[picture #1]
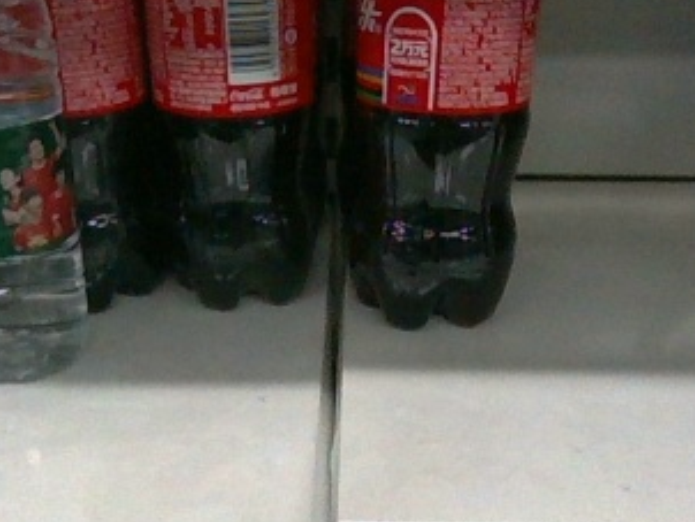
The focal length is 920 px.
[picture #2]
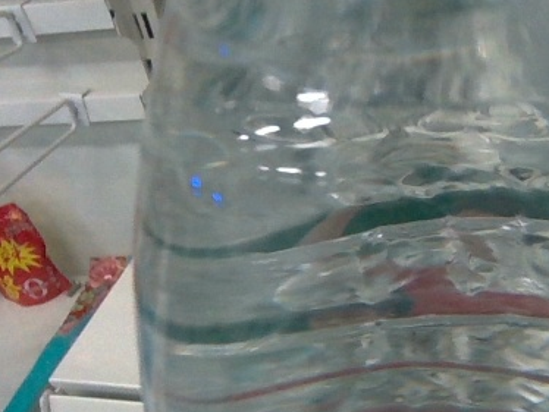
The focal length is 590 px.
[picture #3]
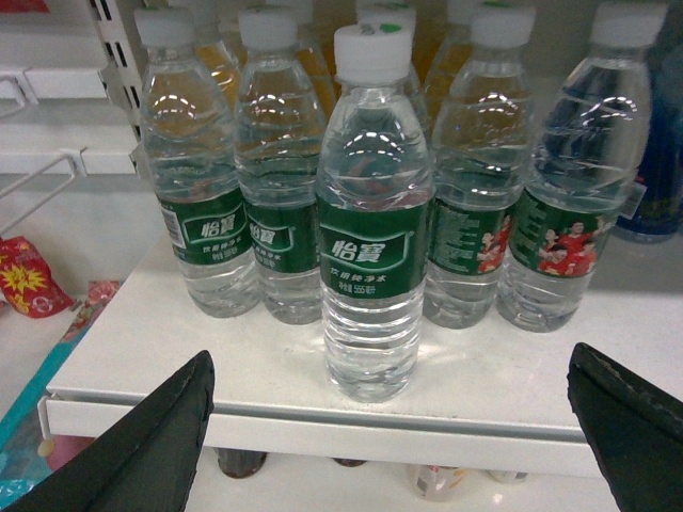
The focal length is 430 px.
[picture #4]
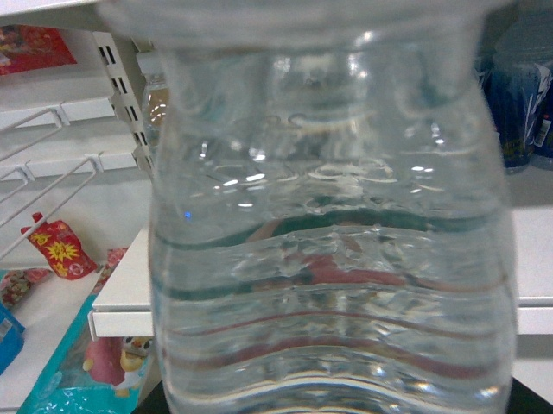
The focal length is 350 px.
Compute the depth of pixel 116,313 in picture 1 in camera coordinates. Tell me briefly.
Around 463 mm.
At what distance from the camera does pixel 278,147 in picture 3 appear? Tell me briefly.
Around 260 mm.
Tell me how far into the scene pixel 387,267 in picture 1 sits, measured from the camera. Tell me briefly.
About 429 mm from the camera.
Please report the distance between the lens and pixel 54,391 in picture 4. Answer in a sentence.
It's about 524 mm away.
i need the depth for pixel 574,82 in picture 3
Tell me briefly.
Close to 245 mm.
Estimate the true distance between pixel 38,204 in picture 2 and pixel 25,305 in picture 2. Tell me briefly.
Straight line: 141 mm.
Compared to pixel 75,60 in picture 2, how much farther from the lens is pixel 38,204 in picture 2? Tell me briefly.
Around 145 mm deeper.
